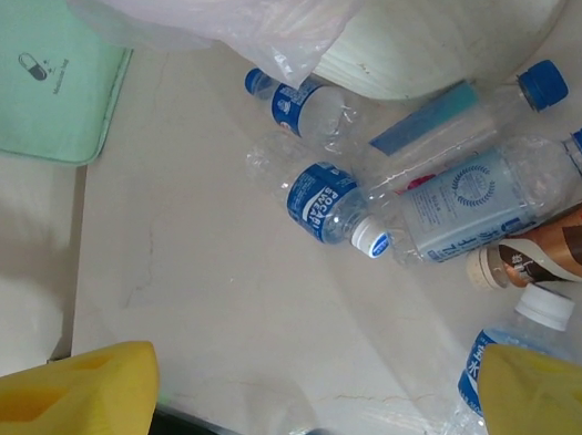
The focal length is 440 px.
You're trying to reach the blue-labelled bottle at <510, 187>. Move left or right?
right
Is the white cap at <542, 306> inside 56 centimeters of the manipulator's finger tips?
yes
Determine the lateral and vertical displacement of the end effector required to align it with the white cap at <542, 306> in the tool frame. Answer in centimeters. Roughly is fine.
right by 14 centimeters; down by 11 centimeters
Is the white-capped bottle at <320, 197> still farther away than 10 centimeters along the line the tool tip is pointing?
yes
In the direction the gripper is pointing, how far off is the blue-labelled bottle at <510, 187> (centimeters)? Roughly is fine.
19 centimeters
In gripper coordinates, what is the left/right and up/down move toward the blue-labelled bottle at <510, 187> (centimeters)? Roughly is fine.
right by 13 centimeters; down by 4 centimeters
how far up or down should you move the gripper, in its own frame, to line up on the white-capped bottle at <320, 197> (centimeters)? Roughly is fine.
down by 8 centimeters
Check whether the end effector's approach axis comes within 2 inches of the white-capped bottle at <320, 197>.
no
